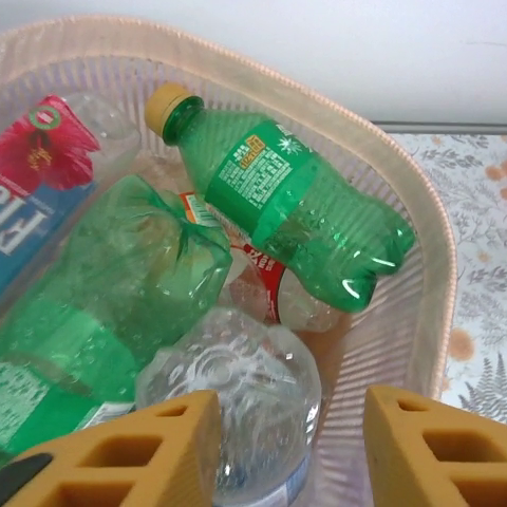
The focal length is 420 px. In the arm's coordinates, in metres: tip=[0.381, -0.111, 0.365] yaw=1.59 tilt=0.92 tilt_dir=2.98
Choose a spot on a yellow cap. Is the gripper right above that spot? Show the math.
Yellow cap: pixel (166, 108)
Spot straight below the gripper: (255, 425)
Error right in the picture ≈ -0.050 m
Error up in the picture ≈ 0.162 m
Picture right, in the arm's axes = (cos(yaw), sin(yaw)) = (cos(1.59), sin(1.59)) = (-0.019, 1.000)
Picture up, in the arm's axes = (-sin(yaw), cos(yaw)) = (-1.000, -0.019)
Move = error right × picture right + error up × picture up = -0.050 × (-0.019, 1.000) + 0.162 × (-1.000, -0.019) = (-0.161, -0.053) m
New position = tip + move = (0.381, -0.111) + (-0.161, -0.053) = (0.220, -0.164) m
Length of the move = √((-0.161)² + (-0.053)²) = 0.169 m
Lined up (within 0.02 m)? 0.169 ≥ 0.02, so no
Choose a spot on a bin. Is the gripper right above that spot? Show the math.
Bin: pixel (428, 254)
Spot straight below the gripper: (255, 425)
Error right in the picture ≈ 0.090 m
Error up in the picture ≈ 0.083 m
Picture right, in the arm's axes = (cos(yaw), sin(yaw)) = (cos(1.59), sin(1.59)) = (-0.019, 1.000)
Picture up, in the arm's axes = (-sin(yaw), cos(yaw)) = (-1.000, -0.019)
Move = error right × picture right + error up × picture up = 0.090 × (-0.019, 1.000) + 0.083 × (-1.000, -0.019) = (-0.085, 0.088) m
New position = tip + move = (0.381, -0.111) + (-0.085, 0.088) = (0.296, -0.023) m
Length of the move = √((-0.085)² + 0.088²) = 0.122 m
Lined up (within 0.02 m)? 0.122 ≥ 0.02, so no
